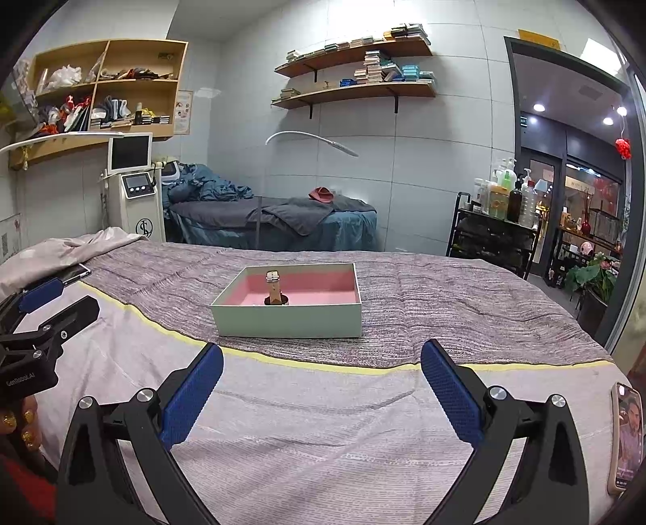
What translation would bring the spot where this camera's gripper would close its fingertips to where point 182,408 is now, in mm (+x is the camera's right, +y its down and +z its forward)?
(-50, 11, -63)

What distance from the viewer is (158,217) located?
1375mm

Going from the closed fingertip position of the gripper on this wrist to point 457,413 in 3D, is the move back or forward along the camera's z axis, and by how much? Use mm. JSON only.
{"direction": "back", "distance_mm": 61}

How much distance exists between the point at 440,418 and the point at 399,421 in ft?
0.125

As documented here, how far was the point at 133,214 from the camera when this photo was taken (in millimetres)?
1190

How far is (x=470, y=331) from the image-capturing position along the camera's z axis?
29.4 centimetres

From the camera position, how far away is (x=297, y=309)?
0.971ft

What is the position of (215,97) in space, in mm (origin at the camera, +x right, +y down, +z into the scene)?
(-1289, -2106, 2235)

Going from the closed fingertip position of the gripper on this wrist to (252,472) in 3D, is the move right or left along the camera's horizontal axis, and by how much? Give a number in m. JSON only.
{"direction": "left", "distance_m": 0.054}

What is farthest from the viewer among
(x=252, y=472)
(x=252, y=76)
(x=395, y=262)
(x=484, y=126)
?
(x=252, y=76)

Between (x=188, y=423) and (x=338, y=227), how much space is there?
3.426ft

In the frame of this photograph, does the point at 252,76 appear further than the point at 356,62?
Yes

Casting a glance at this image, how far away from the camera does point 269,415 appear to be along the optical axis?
19.4cm

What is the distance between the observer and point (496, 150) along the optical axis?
971 millimetres

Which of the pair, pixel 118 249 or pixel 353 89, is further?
pixel 353 89

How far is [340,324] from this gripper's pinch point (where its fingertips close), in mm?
175

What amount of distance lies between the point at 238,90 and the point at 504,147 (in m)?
2.466

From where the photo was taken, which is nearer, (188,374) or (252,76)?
(188,374)

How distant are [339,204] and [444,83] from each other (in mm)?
1003

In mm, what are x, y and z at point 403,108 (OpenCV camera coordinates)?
(488, -999, 1211)

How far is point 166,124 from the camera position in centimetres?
135.2

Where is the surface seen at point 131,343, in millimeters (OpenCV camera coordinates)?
(-273, 102, 265)

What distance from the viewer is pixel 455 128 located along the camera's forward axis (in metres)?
1.073

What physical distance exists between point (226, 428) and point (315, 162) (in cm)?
180.0

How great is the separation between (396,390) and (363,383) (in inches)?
1.39

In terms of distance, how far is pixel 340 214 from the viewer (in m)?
1.114

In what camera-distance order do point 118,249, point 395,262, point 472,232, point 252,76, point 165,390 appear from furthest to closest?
point 252,76 → point 472,232 → point 118,249 → point 395,262 → point 165,390
